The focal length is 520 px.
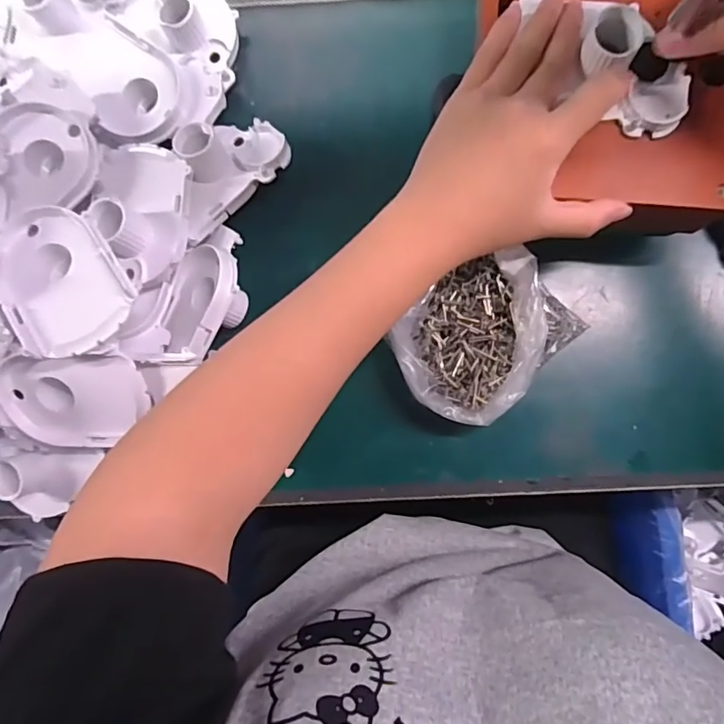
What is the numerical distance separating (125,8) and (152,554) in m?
0.362

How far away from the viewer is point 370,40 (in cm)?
38.9

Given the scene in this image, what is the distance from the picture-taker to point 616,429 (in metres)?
0.347

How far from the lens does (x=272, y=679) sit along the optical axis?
0.237 metres

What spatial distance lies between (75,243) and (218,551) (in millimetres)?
194

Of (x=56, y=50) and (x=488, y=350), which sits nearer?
(x=488, y=350)

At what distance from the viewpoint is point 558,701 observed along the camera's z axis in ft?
0.718

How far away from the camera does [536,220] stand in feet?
0.912

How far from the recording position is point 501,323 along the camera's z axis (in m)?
0.330

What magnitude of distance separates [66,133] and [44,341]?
0.442ft

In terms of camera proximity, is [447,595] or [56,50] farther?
[56,50]

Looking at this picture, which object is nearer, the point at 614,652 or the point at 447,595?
the point at 614,652

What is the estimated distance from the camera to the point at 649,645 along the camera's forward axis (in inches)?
9.01

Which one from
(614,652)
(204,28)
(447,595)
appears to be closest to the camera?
(614,652)

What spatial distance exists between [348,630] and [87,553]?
0.130m

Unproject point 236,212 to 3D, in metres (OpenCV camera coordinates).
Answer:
(-0.082, -0.098, 0.364)

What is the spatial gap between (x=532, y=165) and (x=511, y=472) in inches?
7.70

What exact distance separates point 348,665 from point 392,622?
0.038m

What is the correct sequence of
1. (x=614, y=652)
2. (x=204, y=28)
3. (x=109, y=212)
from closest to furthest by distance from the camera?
(x=614, y=652) < (x=109, y=212) < (x=204, y=28)

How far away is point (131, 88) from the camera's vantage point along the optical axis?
1.205ft

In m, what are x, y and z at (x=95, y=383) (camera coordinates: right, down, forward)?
(-0.158, 0.015, 0.324)

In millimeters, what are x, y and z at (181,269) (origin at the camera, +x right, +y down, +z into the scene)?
(-119, -60, 362)

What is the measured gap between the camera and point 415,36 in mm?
390
